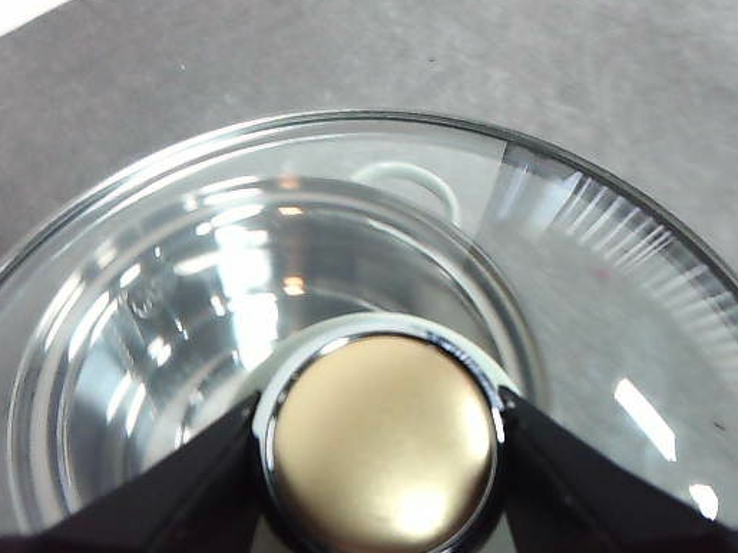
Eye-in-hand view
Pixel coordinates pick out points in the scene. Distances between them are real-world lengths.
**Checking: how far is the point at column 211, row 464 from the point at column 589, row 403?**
About 39.3 centimetres.

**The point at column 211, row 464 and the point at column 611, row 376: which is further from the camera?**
The point at column 611, row 376.

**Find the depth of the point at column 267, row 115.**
About 56.3 centimetres.

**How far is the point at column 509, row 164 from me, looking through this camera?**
About 21.1 centimetres.

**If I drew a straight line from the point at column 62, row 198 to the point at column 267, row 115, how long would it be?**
About 17.7 centimetres.

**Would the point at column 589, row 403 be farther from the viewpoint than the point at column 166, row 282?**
Yes.

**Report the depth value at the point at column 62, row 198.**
About 50.0 centimetres.

